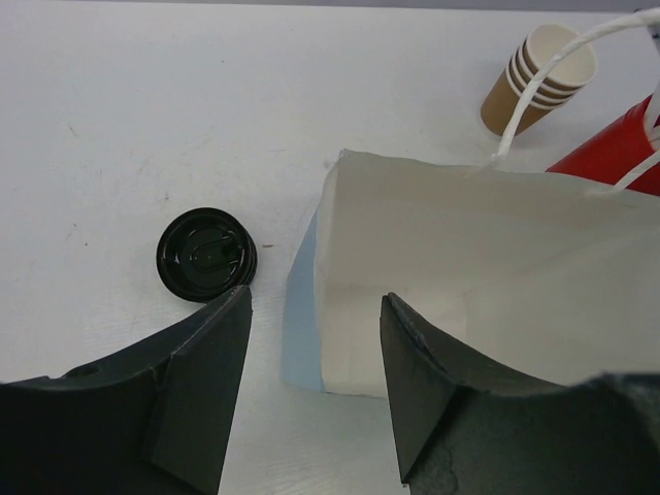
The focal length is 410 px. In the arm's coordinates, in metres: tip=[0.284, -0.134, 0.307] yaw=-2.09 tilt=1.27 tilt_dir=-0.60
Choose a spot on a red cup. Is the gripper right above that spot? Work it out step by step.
Red cup: at (614, 150)
Going straight down, the gripper lands at: (262, 369)
Offset right in the image ≈ 0.356 m
Offset up in the image ≈ 0.228 m
Image right, in the arm's axes = (cos(yaw), sin(yaw)) = (cos(-2.09), sin(-2.09)) = (-0.496, -0.868)
Image up, in the arm's axes = (-sin(yaw), cos(yaw)) = (0.868, -0.496)
Move = offset right × image right + offset up × image up = 0.356 × (-0.496, -0.868) + 0.228 × (0.868, -0.496) = (0.021, -0.422) m
Target = tip + move = (0.284, -0.134) + (0.021, -0.422) = (0.305, -0.556) m
Distance to move = √(0.021² + (-0.422)²) = 0.423 m
Lined up (within 0.02 m)? 0.423 ≥ 0.02, so no
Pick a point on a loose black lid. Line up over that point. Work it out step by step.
Loose black lid: at (206, 253)
Going straight down, the gripper lands at: (262, 369)
Offset right in the image ≈ -0.063 m
Offset up in the image ≈ 0.102 m
Image right, in the arm's axes = (cos(yaw), sin(yaw)) = (cos(-2.09), sin(-2.09)) = (-0.496, -0.868)
Image up, in the arm's axes = (-sin(yaw), cos(yaw)) = (0.868, -0.496)
Move = offset right × image right + offset up × image up = -0.063 × (-0.496, -0.868) + 0.102 × (0.868, -0.496) = (0.120, 0.004) m
Target = tip + move = (0.284, -0.134) + (0.120, 0.004) = (0.404, -0.130) m
Distance to move = √(0.120² + 0.004²) = 0.120 m
Lined up already (within 0.02 m)? 0.120 ≥ 0.02, so no
